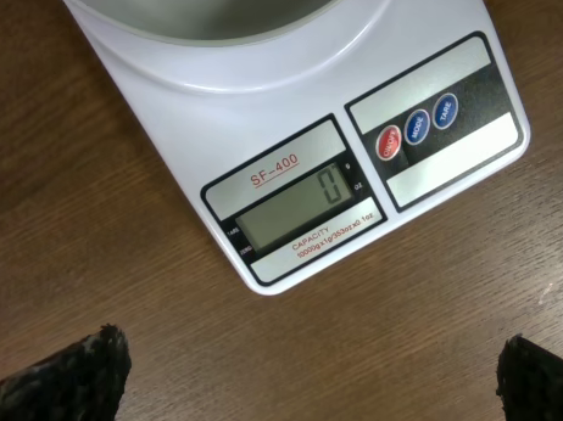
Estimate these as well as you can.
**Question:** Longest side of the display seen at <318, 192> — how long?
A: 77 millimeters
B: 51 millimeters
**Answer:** B: 51 millimeters

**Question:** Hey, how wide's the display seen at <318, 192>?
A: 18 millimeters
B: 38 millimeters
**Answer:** A: 18 millimeters

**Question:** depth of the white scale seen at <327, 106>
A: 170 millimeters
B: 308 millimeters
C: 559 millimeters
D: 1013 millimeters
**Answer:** A: 170 millimeters

